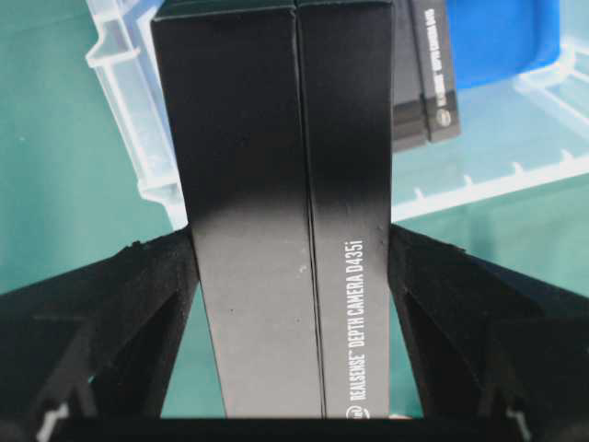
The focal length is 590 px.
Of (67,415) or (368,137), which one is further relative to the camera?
(368,137)

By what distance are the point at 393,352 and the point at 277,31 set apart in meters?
0.516

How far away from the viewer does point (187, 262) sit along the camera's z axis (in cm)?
14.7

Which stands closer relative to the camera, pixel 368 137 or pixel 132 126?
pixel 368 137

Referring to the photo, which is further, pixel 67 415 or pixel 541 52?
pixel 541 52

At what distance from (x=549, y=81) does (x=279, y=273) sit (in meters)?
0.381

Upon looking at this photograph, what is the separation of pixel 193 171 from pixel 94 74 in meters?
0.347

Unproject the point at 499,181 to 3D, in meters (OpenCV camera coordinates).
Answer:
(0.131, -0.022, 0.356)

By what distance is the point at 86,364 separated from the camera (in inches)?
3.62

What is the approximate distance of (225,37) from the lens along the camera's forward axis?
0.124m

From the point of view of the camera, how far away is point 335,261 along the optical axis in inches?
6.14

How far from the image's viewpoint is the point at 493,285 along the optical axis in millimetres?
109

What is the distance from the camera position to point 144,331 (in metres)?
0.136

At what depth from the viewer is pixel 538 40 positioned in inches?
17.84

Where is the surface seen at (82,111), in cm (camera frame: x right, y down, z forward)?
(-16.0, -8.3, 46.2)

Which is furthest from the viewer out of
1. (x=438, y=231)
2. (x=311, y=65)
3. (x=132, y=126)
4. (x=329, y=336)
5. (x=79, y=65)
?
(x=438, y=231)

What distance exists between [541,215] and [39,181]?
451 mm

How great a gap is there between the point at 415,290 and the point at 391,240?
0.070ft

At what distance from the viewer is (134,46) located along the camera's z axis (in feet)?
0.983

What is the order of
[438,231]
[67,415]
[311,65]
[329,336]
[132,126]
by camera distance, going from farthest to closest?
[438,231] → [132,126] → [329,336] → [311,65] → [67,415]

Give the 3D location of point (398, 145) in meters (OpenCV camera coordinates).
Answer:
(0.074, -0.047, 0.382)

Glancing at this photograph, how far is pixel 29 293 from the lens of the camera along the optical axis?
105 millimetres

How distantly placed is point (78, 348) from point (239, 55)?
7.0 centimetres
